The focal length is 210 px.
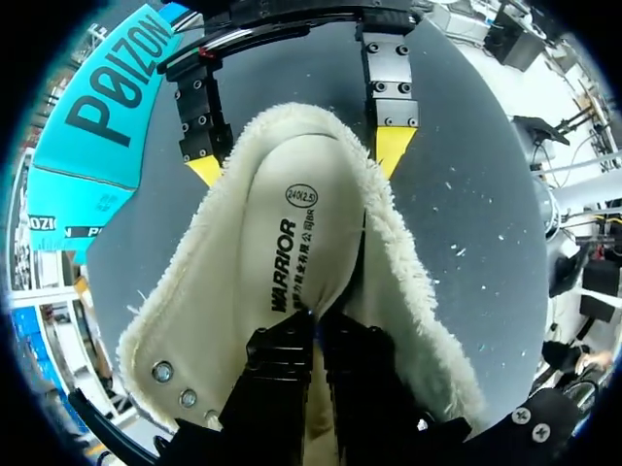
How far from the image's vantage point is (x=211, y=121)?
7.9 cm

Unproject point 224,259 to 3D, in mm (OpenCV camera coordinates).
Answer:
(-40, 9, 84)

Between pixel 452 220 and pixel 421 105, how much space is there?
0.087m

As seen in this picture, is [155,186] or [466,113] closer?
[466,113]

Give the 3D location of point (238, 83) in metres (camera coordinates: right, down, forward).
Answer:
(-0.073, -0.145, 0.140)

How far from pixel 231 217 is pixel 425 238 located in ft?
0.353

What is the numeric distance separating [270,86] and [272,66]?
0.031m

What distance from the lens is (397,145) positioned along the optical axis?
0.270 ft

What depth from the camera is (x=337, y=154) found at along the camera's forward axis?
0.318ft

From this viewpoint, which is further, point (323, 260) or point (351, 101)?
point (351, 101)

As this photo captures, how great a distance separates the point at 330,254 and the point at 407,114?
77mm

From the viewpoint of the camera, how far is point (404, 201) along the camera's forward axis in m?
0.115

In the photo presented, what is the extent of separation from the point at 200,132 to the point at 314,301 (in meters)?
0.105

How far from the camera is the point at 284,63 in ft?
0.435

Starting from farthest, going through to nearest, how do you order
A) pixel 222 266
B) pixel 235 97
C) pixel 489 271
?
pixel 235 97 > pixel 489 271 > pixel 222 266

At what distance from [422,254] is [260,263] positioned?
0.304 ft

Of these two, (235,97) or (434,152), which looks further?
(235,97)

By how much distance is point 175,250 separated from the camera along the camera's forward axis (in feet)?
0.478

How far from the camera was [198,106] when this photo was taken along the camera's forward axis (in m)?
0.073

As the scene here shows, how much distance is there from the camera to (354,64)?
12.2cm

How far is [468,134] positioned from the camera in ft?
0.348

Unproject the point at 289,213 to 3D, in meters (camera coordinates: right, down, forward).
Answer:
(-0.014, -0.013, 0.099)

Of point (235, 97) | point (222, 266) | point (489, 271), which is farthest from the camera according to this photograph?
point (235, 97)
